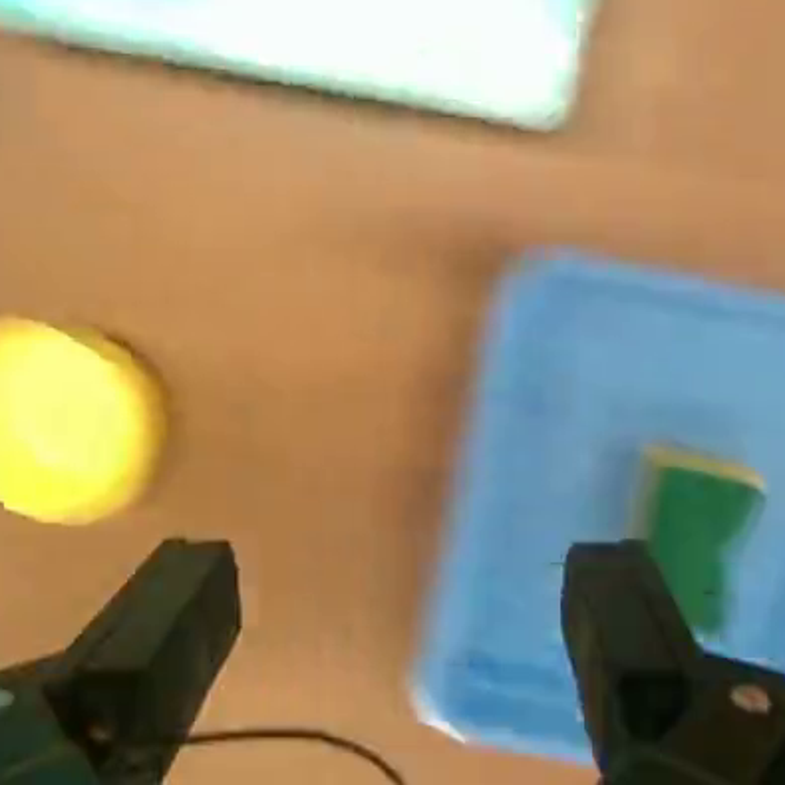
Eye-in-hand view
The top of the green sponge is 1.2 inches above the work surface.
